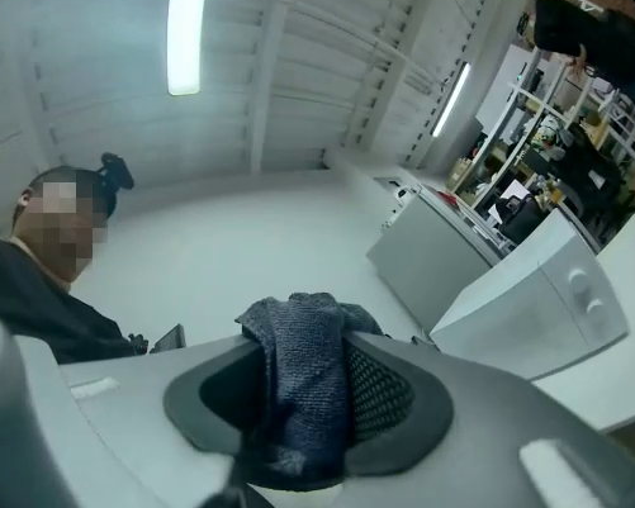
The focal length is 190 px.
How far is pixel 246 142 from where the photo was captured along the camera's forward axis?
1.460 m

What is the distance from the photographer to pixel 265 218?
1287 millimetres

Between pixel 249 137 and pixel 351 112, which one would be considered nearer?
pixel 249 137

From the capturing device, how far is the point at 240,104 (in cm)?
117.8

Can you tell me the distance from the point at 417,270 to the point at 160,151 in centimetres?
195.9

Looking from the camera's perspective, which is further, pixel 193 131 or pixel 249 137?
pixel 249 137

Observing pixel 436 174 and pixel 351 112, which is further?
pixel 436 174

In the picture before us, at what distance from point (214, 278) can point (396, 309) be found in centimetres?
105.4

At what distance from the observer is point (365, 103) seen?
1732mm

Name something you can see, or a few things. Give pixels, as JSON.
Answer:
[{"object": "cloth", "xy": [304, 383]}, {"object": "microwave", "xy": [543, 295]}]

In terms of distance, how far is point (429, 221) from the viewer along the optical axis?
83.9 cm

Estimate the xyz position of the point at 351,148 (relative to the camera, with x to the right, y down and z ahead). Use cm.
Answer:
(42.0, -126.6, 208.3)

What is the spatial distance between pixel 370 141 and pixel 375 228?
128.3 centimetres

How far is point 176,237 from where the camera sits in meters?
0.996

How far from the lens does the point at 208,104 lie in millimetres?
1050

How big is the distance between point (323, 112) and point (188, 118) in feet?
4.093

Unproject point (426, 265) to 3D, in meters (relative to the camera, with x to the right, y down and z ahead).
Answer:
(0.547, 0.062, 0.885)

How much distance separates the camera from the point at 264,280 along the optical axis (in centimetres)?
100.3
